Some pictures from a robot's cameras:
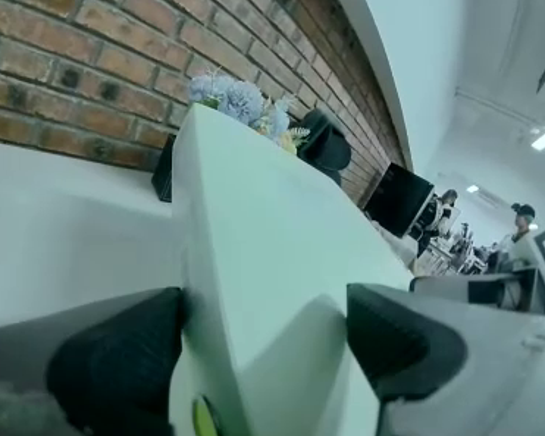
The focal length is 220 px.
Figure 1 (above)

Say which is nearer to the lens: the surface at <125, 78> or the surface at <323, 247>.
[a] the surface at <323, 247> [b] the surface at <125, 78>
a
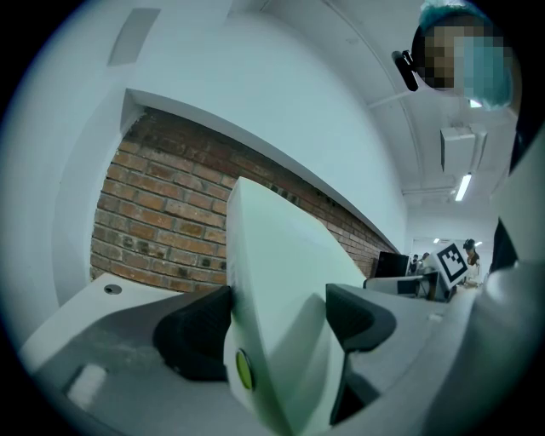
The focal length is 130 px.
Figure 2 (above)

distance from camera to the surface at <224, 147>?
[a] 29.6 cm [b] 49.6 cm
b
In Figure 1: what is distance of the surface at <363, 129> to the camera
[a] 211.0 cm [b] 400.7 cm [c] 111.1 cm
c
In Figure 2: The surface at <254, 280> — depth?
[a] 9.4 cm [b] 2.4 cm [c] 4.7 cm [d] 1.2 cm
a
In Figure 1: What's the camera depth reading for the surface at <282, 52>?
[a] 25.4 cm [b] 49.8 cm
b
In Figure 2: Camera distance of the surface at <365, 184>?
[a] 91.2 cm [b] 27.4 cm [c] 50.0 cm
a
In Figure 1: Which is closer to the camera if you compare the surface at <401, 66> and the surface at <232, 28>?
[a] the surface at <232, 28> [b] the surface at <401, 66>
a
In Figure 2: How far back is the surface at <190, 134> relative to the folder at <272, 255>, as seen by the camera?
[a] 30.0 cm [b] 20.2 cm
a
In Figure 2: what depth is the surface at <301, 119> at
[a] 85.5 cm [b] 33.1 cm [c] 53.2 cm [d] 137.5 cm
c
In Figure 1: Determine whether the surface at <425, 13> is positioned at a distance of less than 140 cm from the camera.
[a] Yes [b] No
a
